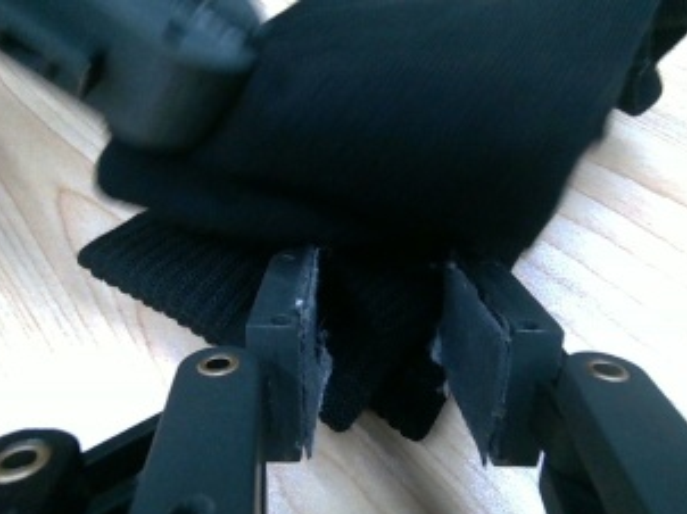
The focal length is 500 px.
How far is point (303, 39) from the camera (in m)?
0.072
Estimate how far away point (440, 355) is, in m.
0.095
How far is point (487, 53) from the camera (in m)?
0.074
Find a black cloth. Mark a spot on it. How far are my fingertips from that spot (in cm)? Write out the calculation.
Where the fingertips would meet: at (379, 310), depth ≈ 11.2 cm
Black cloth: at (410, 128), depth ≈ 7.5 cm
Forward = object depth - fingertip depth = 7.5 - 11.2 = -3.7 cm
Right of the fingertips ≈ 0.2 cm
Down from the fingertips ≈ -3.0 cm
Total distance = sqrt(forward^2 + right^2 + down^2) = sqrt((-3.7)^2 + 0.2^2 + (-3.0)^2) = 4.8 cm
